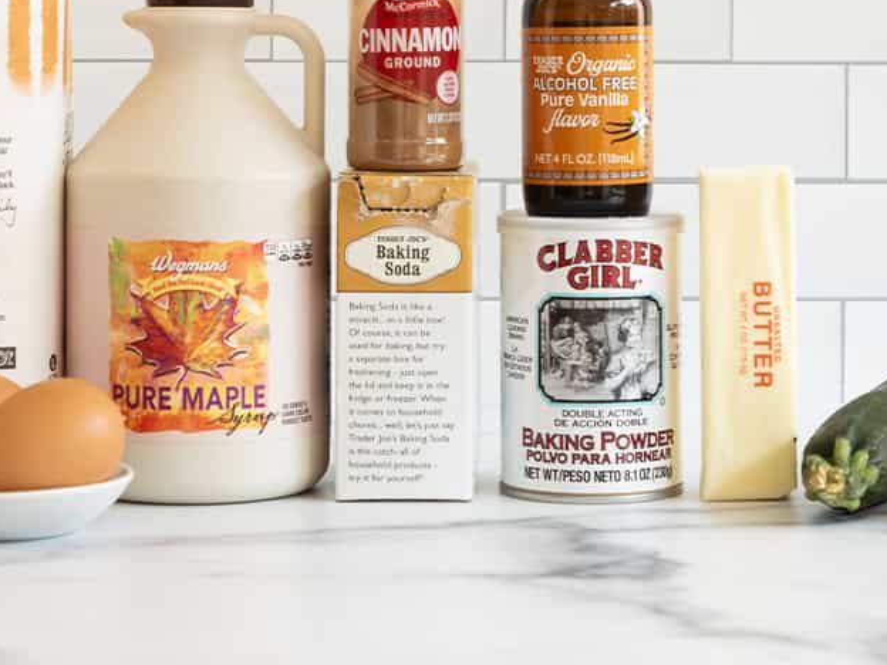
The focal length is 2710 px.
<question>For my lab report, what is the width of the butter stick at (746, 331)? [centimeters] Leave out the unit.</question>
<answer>3.4</answer>
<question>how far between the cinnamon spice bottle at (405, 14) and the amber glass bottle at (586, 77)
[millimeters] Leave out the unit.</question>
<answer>70</answer>
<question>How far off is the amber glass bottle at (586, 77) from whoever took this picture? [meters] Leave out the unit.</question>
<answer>0.985</answer>
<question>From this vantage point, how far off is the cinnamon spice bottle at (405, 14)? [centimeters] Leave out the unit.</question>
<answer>99.0</answer>
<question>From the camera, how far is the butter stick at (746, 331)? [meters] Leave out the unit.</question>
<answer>1.005</answer>
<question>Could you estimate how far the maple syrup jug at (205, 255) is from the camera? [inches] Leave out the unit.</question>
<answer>38.8</answer>
